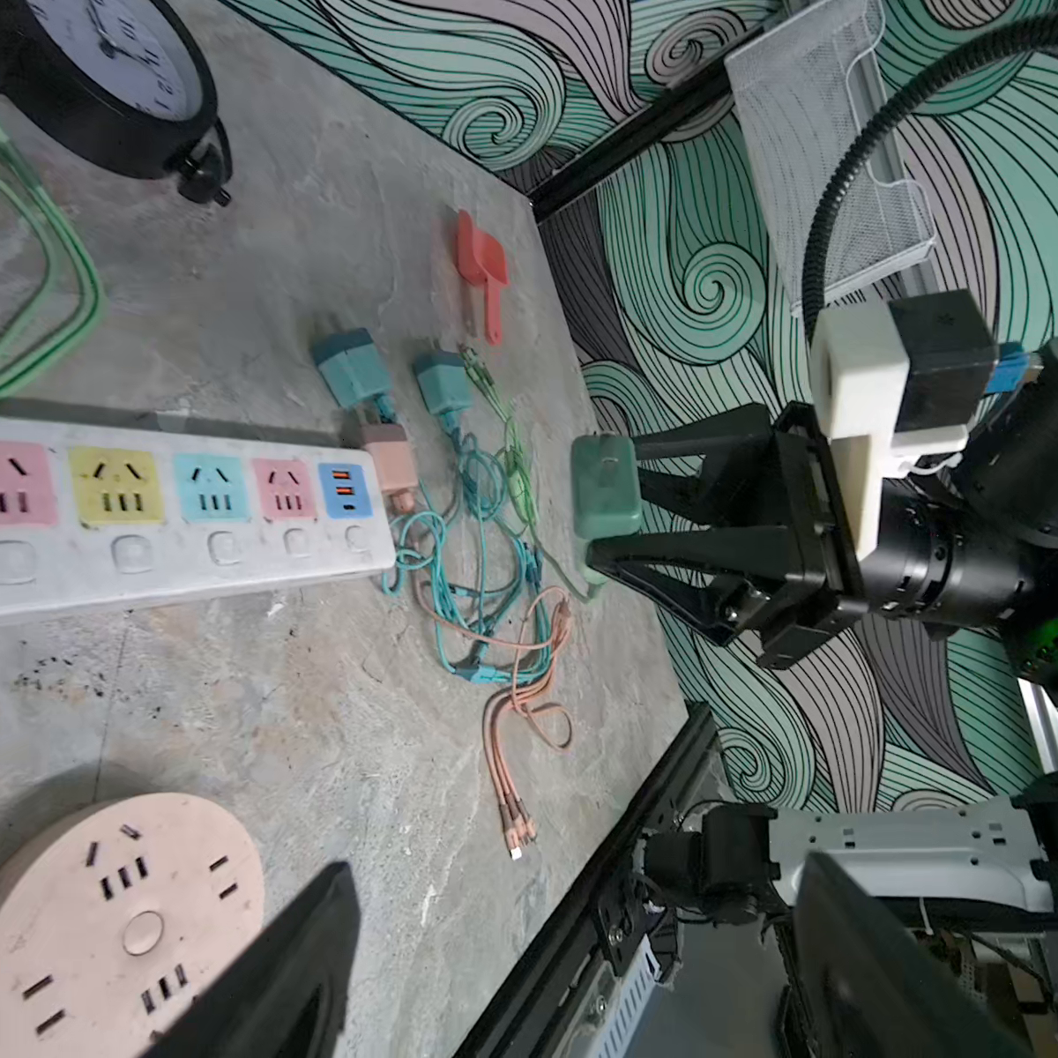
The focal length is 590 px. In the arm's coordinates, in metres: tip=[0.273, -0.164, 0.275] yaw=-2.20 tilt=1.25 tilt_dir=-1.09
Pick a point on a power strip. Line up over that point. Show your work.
Power strip: at (102, 516)
Going straight down, the gripper lands at: (33, 918)
Gap right in the picture ≈ -0.032 m, after correcting for the viewing angle (in raw pixels, the point is right of the landing spot)
Gap up in the picture ≈ 0.144 m
Picture right, in the arm's axes = (cos(yaw), sin(yaw)) = (cos(-2.20), sin(-2.20)) = (-0.589, -0.808)
Picture up, in the arm's axes = (-sin(yaw), cos(yaw)) = (0.808, -0.589)
Move = gap right × picture right + gap up × picture up = -0.032 × (-0.589, -0.808) + 0.144 × (0.808, -0.589) = (0.135, -0.059) m
New position = tip + move = (0.273, -0.164) + (0.135, -0.059) = (0.408, -0.223) m
Distance to move = √(0.135² + (-0.059)²) = 0.147 m
Already lined up (within 0.02 m)? 0.147 ≥ 0.02, so no
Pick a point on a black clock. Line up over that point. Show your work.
Black clock: at (102, 68)
Going straight down, the gripper lands at: (33, 918)
Gap right in the picture ≈ -0.115 m, after correcting for the viewing angle (in raw pixels, the point is right of the landing spot)
Gap up in the picture ≈ 0.369 m
Picture right, in the arm's axes = (cos(yaw), sin(yaw)) = (cos(-2.20), sin(-2.20)) = (-0.589, -0.808)
Picture up, in the arm's axes = (-sin(yaw), cos(yaw)) = (0.808, -0.589)
Move = gap right × picture right + gap up × picture up = -0.115 × (-0.589, -0.808) + 0.369 × (0.808, -0.589) = (0.366, -0.124) m
New position = tip + move = (0.273, -0.164) + (0.366, -0.124) = (0.639, -0.288) m
Distance to move = √(0.366² + (-0.124)²) = 0.386 m
Already lined up (within 0.02 m)? 0.386 ≥ 0.02, so no
